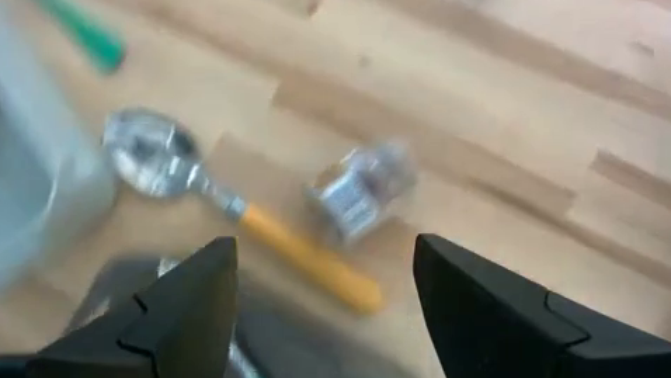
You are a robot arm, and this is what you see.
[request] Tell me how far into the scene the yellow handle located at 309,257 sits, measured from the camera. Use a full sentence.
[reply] Relative to the camera, the yellow handle located at 309,257 sits at a depth of 270 mm.
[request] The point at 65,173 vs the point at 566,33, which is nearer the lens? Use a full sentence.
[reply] Measured from the camera, the closer of the point at 65,173 and the point at 566,33 is the point at 65,173.
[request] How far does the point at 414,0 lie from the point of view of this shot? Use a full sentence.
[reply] Measured from the camera, the point at 414,0 is 275 mm away.
